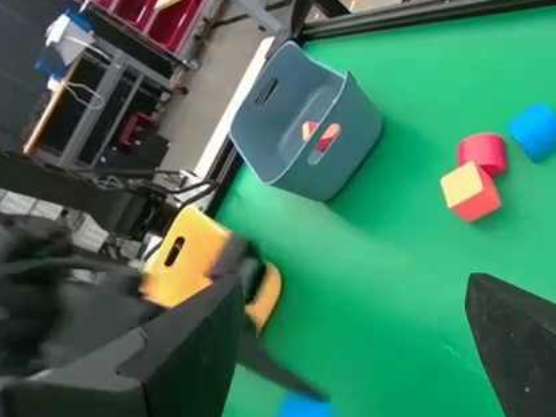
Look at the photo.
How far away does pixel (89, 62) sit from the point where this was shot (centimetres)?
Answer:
361.4 centimetres
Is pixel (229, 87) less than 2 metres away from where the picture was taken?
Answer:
no
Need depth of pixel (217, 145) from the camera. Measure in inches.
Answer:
32.6 inches
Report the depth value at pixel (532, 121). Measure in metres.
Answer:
0.300 metres
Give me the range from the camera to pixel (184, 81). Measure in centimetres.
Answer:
393.1 centimetres
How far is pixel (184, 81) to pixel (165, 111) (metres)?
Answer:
0.321 metres
